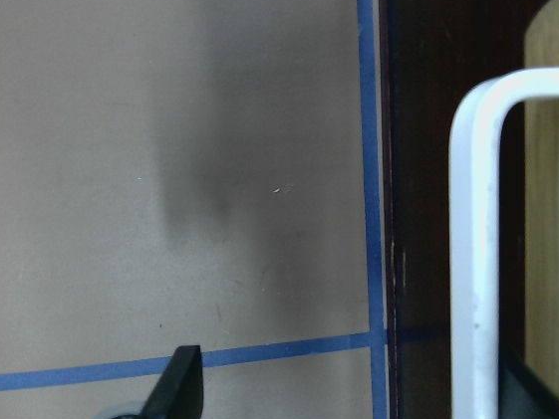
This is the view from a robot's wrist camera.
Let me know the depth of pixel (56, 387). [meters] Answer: 0.275 m
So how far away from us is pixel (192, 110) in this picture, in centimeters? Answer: 27.0 cm
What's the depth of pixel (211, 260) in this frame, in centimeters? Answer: 28.0 cm
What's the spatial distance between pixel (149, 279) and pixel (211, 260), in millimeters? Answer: 37 mm
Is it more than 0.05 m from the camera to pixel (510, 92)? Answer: Yes
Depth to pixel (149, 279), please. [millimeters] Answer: 276 mm
